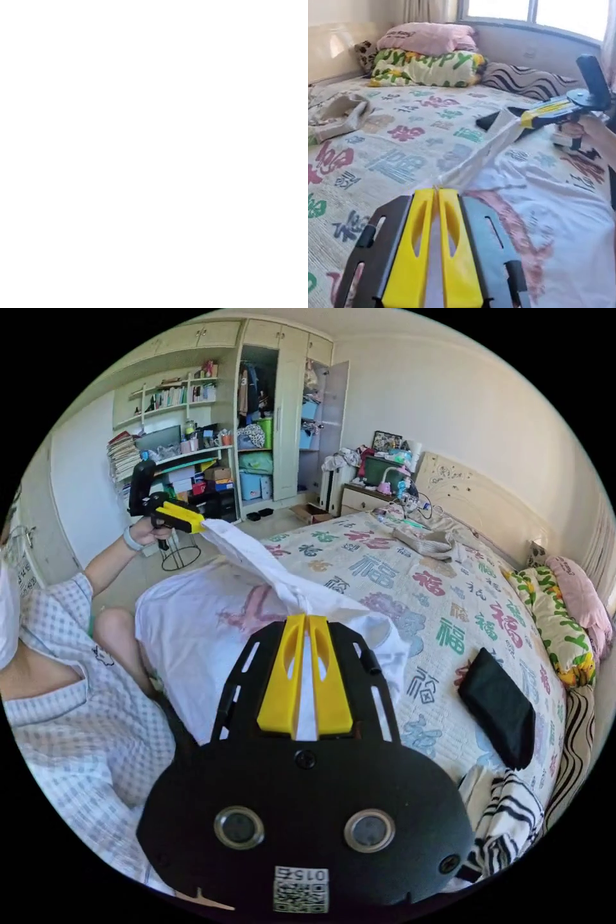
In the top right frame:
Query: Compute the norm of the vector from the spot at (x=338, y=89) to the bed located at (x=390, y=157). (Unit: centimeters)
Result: 119.3 cm.
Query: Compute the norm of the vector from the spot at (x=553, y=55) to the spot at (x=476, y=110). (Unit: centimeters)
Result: 109.9 cm.
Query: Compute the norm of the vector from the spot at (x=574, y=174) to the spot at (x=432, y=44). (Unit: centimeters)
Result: 146.2 cm.
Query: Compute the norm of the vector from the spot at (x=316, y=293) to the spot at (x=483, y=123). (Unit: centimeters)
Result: 78.6 cm.
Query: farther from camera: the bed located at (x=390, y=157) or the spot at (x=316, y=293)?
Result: The bed located at (x=390, y=157).
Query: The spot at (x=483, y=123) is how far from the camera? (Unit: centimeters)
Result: 82.8 cm.
